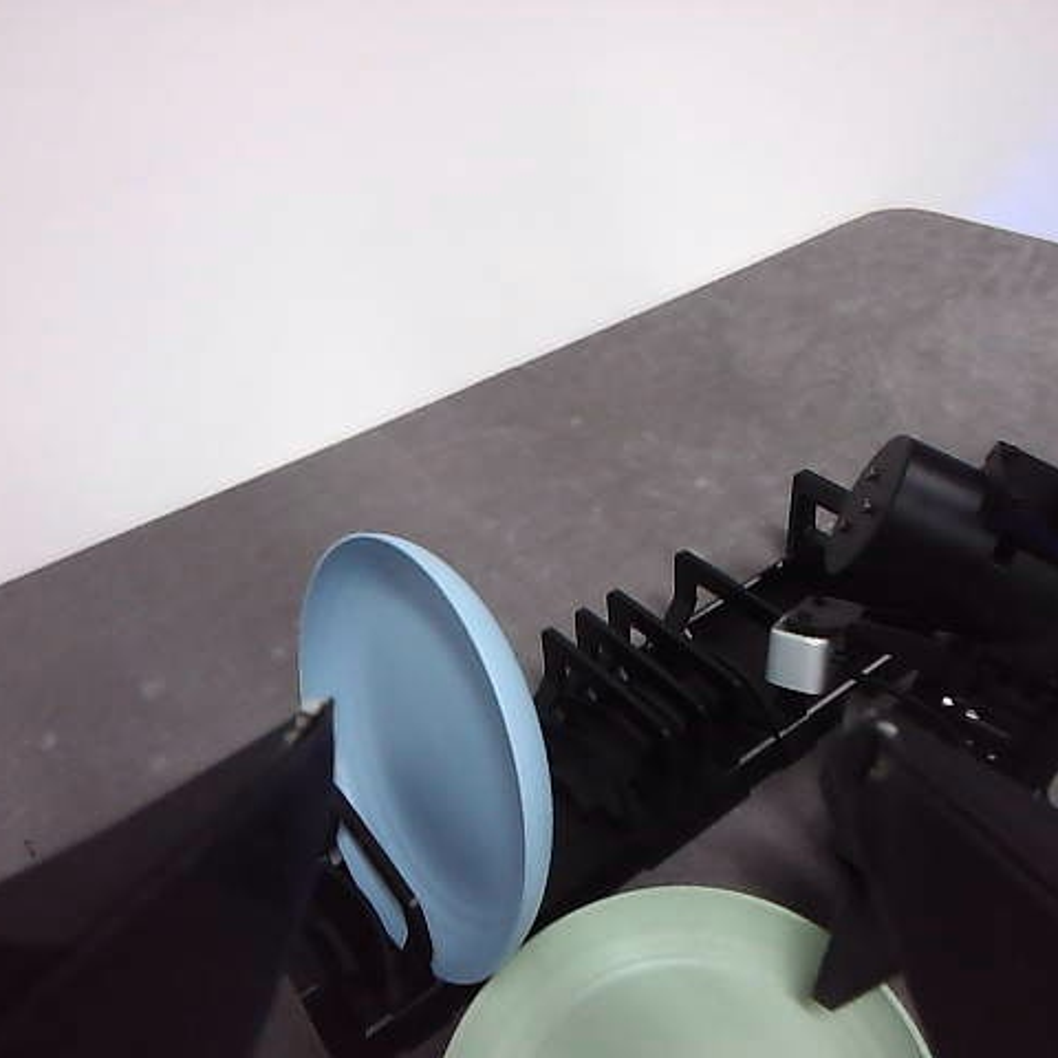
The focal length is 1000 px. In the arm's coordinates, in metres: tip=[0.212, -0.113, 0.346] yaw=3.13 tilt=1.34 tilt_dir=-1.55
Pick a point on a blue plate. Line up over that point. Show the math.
Blue plate: pixel (426, 750)
Where the gripper would land: below the picture
Error right in the picture ~ -0.112 m
Error up in the picture ~ 0.254 m
Picture right, in the arm's axes = (cos(yaw), sin(yaw)) = (cos(3.13), sin(3.13)) = (-1.000, 0.012)
Picture up, in the arm's axes = (-sin(yaw), cos(yaw)) = (-0.012, -1.000)
Move = error right * picture right + error up * picture up = -0.112 * (-1.000, 0.012) + 0.254 * (-0.012, -1.000) = (0.109, -0.255) m
Target = tip + move = (0.212, -0.113) + (0.109, -0.255) = (0.321, -0.368) m
Length of the move = sqrt(0.109**2 + (-0.255)**2) = 0.277 m
Already lined up (within 0.02 m)? 0.277 >= 0.02, so no
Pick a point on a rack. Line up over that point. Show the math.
Rack: pixel (640, 686)
Where the gripper would land: below the picture
Error right in the picture ~ -0.008 m
Error up in the picture ~ 0.299 m
Picture right, in the arm's axes = (cos(yaw), sin(yaw)) = (cos(3.13), sin(3.13)) = (-1.000, 0.012)
Picture up, in the arm's axes = (-sin(yaw), cos(yaw)) = (-0.012, -1.000)
Move = error right * picture right + error up * picture up = -0.008 * (-1.000, 0.012) + 0.299 * (-0.012, -1.000) = (0.004, -0.299) m
Target = tip + move = (0.212, -0.113) + (0.004, -0.299) = (0.216, -0.412) m
Length of the move = sqrt(0.004**2 + (-0.299)**2) = 0.299 m
Already lined up (within 0.02 m)? 0.299 >= 0.02, so no
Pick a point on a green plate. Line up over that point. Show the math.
Green plate: pixel (704, 981)
Where the gripper would land: below the picture
Error right in the picture ~ 0.009 m
Error up in the picture ~ 0.177 m
Picture right, in the arm's axes = (cos(yaw), sin(yaw)) = (cos(3.13), sin(3.13)) = (-1.000, 0.012)
Picture up, in the arm's axes = (-sin(yaw), cos(yaw)) = (-0.012, -1.000)
Move = error right * picture right + error up * picture up = 0.009 * (-1.000, 0.012) + 0.177 * (-0.012, -1.000) = (-0.011, -0.177) m
Target = tip + move = (0.212, -0.113) + (-0.011, -0.177) = (0.201, -0.290) m
Length of the move = sqrt((-0.011)**2 + (-0.177)**2) = 0.177 m
Already lined up (within 0.02 m)? 0.177 >= 0.02, so no
